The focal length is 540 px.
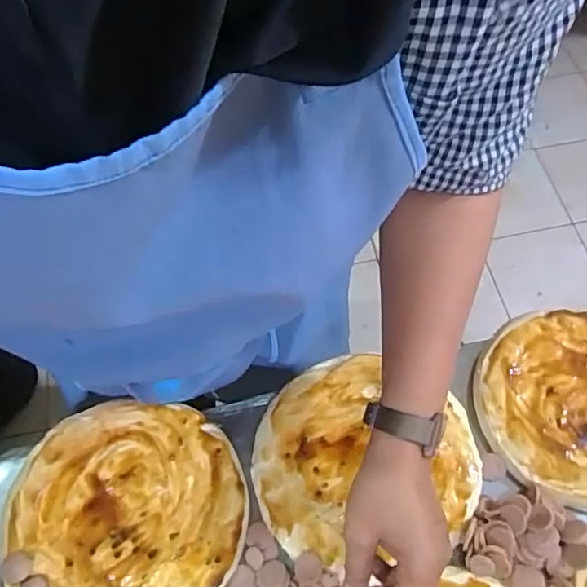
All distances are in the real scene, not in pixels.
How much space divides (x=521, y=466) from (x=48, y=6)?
18.85 inches

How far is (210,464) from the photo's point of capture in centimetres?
47.5

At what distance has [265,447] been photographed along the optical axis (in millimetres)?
486

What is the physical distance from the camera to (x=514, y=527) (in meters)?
0.431

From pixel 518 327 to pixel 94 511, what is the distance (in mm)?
429

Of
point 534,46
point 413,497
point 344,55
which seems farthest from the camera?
point 413,497

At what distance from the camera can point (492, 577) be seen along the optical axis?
0.434 meters

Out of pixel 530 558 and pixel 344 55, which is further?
pixel 530 558

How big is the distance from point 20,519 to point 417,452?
34.1 centimetres

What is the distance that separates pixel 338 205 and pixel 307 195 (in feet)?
0.073

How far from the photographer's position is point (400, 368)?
1.231 feet

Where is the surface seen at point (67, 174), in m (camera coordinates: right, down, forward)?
(-0.066, -0.035, 0.165)

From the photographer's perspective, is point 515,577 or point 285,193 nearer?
point 285,193

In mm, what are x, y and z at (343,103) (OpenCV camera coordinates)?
(20, -73, 214)

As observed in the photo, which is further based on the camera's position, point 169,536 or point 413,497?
point 169,536

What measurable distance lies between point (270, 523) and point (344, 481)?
0.074 metres

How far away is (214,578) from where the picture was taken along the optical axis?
1.435 feet

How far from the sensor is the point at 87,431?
0.489m

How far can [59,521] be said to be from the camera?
17.92 inches

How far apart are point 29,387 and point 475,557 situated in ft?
4.158

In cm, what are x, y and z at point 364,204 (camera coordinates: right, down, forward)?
(3.6, -4.4, 26.8)

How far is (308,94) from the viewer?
20.6cm

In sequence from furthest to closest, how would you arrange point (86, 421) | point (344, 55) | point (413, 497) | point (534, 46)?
1. point (86, 421)
2. point (413, 497)
3. point (534, 46)
4. point (344, 55)
